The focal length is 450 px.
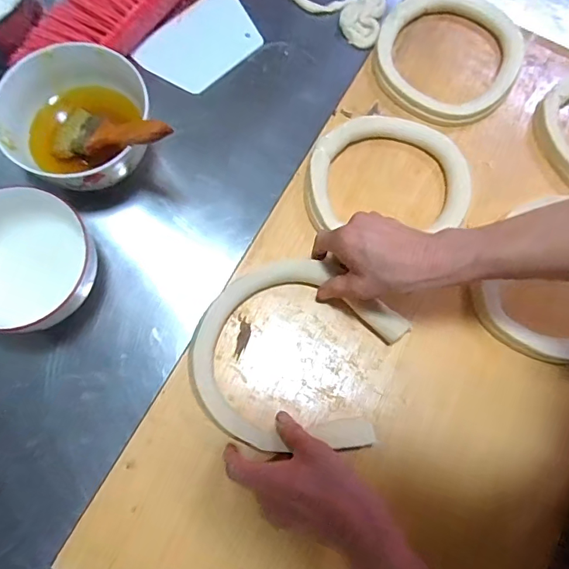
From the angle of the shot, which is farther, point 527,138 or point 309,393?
point 527,138

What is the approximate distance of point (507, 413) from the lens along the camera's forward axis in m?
0.449

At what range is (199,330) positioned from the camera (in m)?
0.462

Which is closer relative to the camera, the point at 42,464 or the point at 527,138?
the point at 42,464

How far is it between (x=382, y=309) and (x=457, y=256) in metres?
0.110

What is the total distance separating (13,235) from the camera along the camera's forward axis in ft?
1.392

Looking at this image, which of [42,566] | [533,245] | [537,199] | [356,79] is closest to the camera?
[533,245]

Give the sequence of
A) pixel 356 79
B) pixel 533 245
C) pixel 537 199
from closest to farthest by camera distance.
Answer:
1. pixel 533 245
2. pixel 537 199
3. pixel 356 79

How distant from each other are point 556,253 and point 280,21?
1.478 feet

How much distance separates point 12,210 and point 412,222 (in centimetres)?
40.7

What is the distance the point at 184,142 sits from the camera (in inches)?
21.05

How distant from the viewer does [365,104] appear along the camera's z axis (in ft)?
1.816

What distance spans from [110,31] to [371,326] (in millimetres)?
451

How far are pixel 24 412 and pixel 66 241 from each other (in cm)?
17.8

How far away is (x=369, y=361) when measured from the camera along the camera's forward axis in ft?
1.508

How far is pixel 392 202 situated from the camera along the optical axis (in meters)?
0.513

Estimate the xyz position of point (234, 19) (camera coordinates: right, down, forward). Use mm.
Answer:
(-63, -332, 586)

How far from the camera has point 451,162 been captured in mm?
523

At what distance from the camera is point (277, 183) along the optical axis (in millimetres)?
525

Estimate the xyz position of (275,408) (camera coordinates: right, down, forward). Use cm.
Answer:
(-0.9, 12.4, 43.9)

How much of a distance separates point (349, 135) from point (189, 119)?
7.50 inches

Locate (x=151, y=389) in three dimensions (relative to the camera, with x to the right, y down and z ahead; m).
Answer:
(-0.135, 0.108, 0.452)

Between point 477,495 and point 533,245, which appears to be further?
point 477,495
